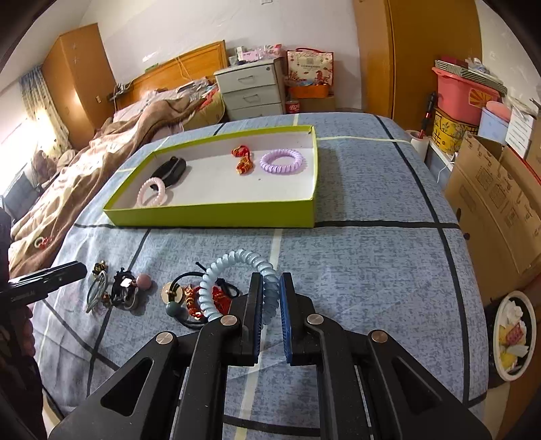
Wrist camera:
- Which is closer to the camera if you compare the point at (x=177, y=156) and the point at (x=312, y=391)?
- The point at (x=312, y=391).
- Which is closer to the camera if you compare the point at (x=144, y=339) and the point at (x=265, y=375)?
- The point at (x=265, y=375).
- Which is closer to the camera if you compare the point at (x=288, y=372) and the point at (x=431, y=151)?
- The point at (x=288, y=372).
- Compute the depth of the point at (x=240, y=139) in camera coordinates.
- 27.9 centimetres.
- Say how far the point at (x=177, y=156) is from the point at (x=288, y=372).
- 33.8 centimetres.
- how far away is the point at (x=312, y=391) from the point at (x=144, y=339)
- 13.6 centimetres.
